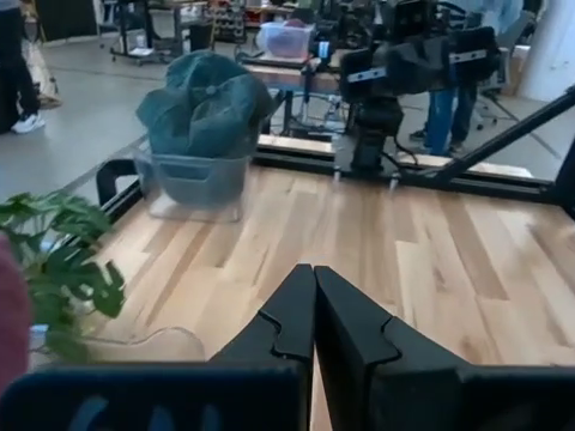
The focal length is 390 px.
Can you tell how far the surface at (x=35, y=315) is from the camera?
30.0 centimeters
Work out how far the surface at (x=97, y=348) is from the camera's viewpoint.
38.2 centimeters
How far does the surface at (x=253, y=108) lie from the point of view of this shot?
62.5 centimeters
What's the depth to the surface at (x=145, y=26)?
504.7 centimeters
